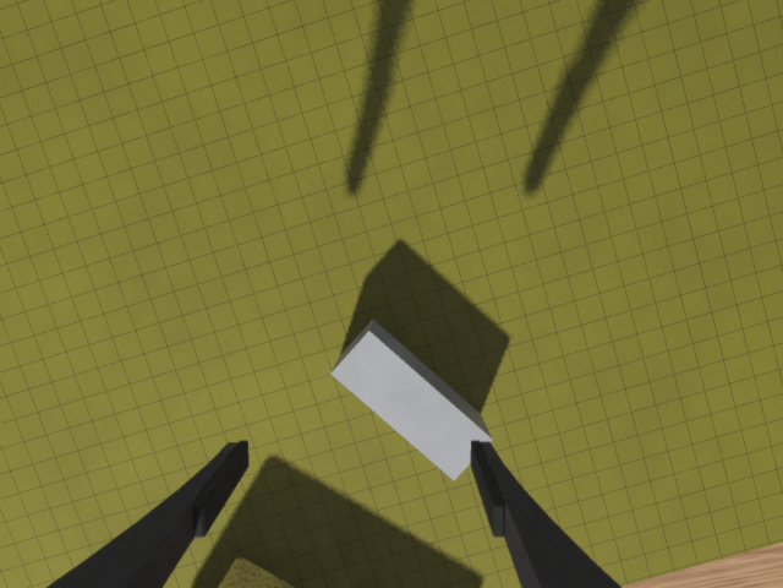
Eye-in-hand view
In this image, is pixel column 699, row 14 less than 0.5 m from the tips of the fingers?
yes
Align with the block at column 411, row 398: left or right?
right
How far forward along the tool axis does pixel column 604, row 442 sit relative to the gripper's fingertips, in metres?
0.063
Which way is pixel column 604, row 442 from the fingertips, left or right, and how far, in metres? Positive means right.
0.093
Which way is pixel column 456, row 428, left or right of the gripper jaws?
right
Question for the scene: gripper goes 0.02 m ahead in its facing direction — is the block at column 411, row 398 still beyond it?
yes
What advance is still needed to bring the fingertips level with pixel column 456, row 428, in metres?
0.038
